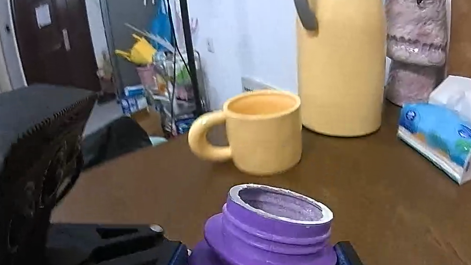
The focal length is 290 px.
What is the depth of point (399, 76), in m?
0.47
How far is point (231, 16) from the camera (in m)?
1.19
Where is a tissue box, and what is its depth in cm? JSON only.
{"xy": [434, 131], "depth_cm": 31.4}
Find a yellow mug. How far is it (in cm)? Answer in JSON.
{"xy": [262, 121], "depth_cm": 30.5}
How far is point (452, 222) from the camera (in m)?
0.24
